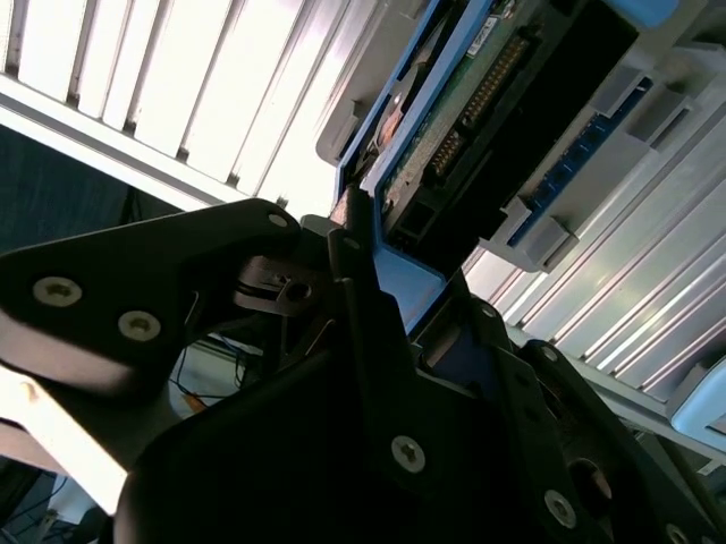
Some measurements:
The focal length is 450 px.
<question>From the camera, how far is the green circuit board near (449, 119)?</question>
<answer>0.123 meters.</answer>
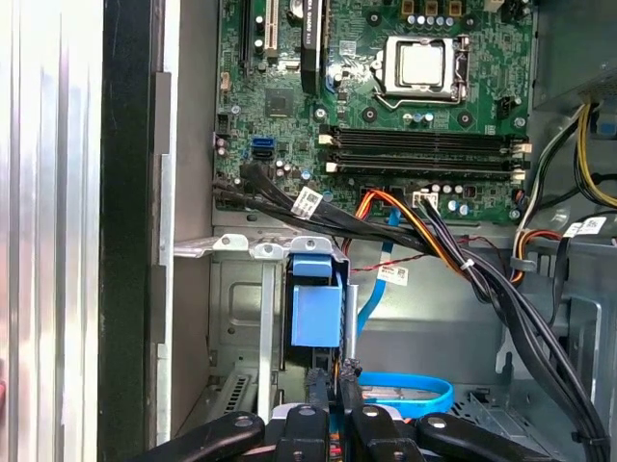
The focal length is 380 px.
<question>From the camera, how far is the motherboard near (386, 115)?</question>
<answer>0.298 meters.</answer>
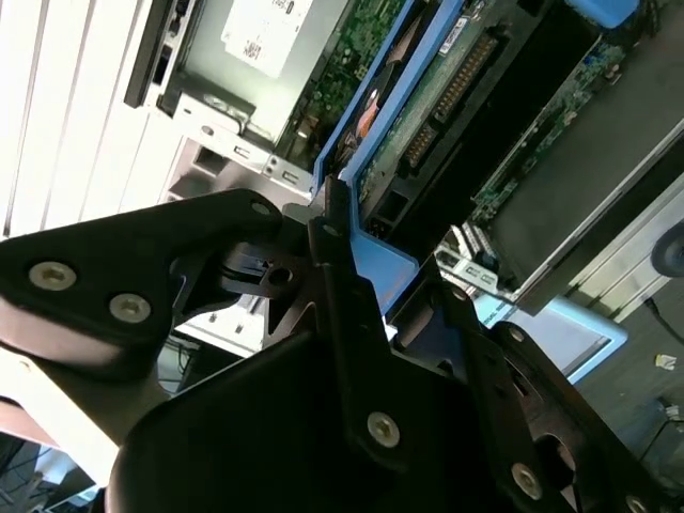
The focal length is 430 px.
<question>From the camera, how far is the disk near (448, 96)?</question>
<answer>0.122 meters.</answer>
